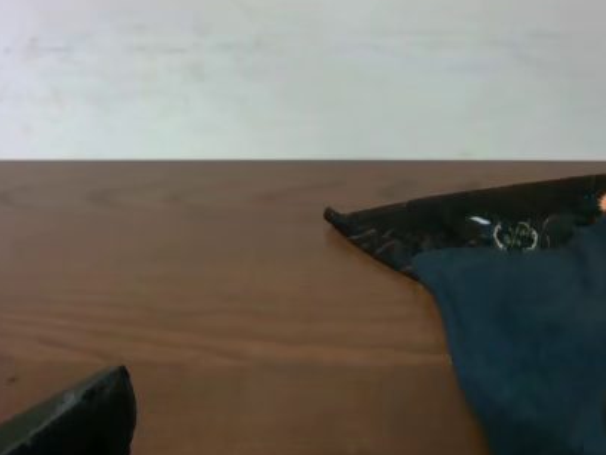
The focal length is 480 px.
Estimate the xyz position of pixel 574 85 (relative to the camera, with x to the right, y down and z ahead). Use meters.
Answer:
(0.312, -0.164, 0.515)

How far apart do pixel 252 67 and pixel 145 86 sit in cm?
13.3

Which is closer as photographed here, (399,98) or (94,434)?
(94,434)

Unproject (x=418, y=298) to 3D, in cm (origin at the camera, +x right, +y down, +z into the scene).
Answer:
(9.2, 5.6, 37.3)

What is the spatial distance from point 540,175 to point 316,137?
0.894 ft

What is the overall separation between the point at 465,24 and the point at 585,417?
0.41 meters

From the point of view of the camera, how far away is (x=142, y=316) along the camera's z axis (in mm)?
388

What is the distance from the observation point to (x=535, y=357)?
290 millimetres

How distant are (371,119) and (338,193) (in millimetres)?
106

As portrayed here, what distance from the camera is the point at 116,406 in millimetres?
95

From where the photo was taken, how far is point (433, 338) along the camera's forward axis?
0.33 metres

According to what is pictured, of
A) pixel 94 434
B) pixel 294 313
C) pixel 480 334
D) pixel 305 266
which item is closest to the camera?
pixel 94 434

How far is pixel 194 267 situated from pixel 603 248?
349 millimetres

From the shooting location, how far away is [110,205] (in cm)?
55.6

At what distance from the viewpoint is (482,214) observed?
1.468 ft

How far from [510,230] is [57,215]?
1.526 ft

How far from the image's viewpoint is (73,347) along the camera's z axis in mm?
364

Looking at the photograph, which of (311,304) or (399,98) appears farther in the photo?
(399,98)

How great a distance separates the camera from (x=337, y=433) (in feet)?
0.91

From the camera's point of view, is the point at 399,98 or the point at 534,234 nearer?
the point at 534,234

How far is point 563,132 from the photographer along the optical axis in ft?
1.78

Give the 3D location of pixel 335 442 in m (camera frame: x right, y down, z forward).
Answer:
(0.019, 0.122, 0.273)

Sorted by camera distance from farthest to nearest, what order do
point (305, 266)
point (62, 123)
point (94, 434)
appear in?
point (62, 123) → point (305, 266) → point (94, 434)
